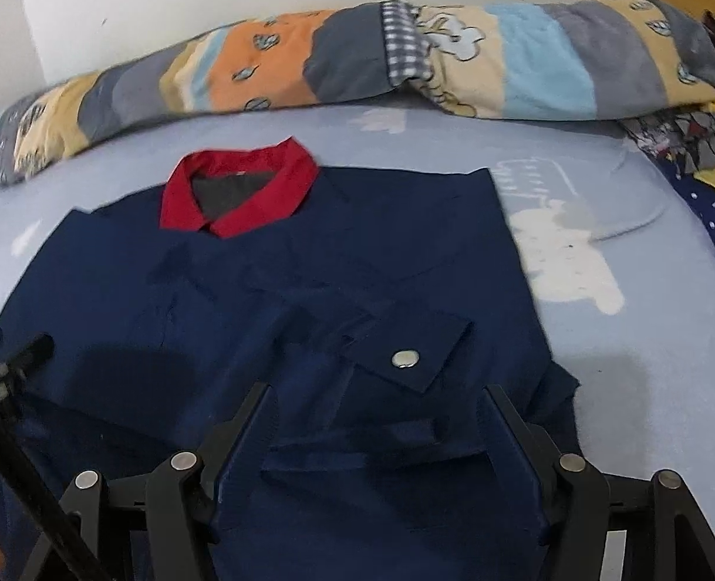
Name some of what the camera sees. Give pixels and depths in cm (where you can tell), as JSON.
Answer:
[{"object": "navy jacket", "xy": [265, 301], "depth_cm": 27.4}, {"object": "black cable", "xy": [1, 448]}, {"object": "red collar", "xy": [242, 183], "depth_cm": 37.9}, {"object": "rolled patchwork quilt", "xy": [383, 60], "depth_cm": 41.7}, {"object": "silver snap", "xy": [406, 358], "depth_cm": 22.6}]

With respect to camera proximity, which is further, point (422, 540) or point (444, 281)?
point (444, 281)

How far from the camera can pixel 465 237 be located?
291mm

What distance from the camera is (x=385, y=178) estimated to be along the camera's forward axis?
1.194ft

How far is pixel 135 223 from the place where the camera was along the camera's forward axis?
14.09 inches

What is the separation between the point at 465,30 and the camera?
41.9cm

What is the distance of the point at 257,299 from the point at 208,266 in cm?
6.5

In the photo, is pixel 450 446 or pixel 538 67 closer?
pixel 450 446

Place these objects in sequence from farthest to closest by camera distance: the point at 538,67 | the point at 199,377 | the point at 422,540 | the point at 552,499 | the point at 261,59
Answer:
the point at 261,59, the point at 538,67, the point at 199,377, the point at 422,540, the point at 552,499

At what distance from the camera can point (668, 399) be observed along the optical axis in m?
0.191

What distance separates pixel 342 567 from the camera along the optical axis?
0.510ft

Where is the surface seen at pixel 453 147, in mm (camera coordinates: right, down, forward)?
(117, -178, 414)

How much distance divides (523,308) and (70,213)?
1.800ft

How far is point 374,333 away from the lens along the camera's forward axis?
0.806 feet

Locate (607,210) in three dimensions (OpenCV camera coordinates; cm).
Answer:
(27.3, -9.0, 32.3)

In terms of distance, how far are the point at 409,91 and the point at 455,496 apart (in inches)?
22.34

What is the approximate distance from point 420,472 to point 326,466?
55 millimetres

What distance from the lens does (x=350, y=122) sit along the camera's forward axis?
0.477 m
